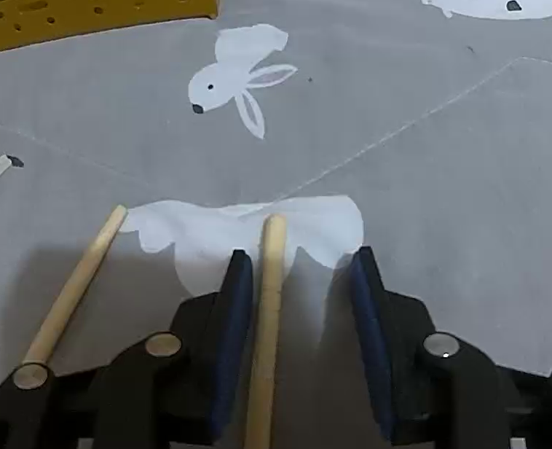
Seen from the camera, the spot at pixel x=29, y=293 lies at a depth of 13.0 centimetres.
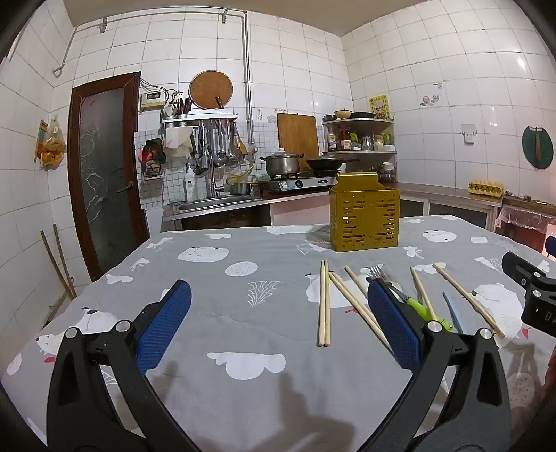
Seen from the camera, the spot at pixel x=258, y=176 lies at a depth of 178.4 centimetres.
